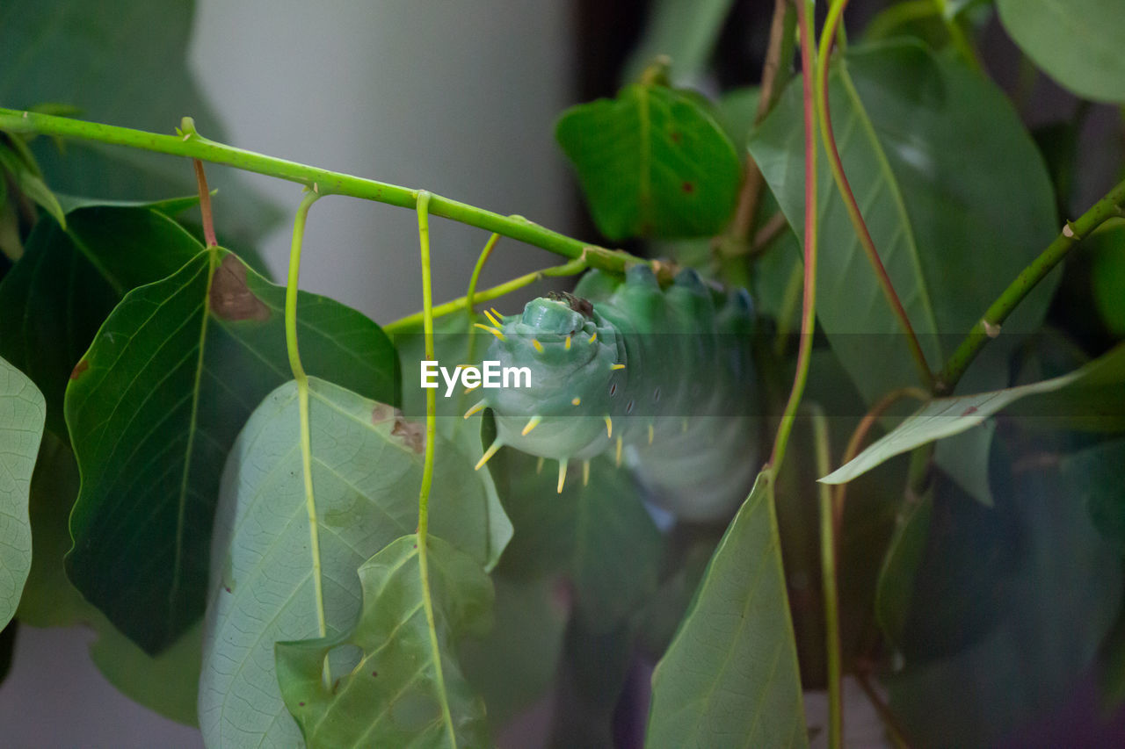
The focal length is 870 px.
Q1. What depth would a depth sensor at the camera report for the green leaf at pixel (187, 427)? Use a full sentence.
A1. The green leaf at pixel (187, 427) sits 11.8cm from the camera.

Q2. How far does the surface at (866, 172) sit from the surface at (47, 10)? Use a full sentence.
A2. The direct distance between the surface at (47, 10) and the surface at (866, 172) works out to 12.7cm.

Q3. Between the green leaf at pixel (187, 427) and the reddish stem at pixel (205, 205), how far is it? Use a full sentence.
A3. The segment joining the reddish stem at pixel (205, 205) and the green leaf at pixel (187, 427) has a length of 3.0cm.

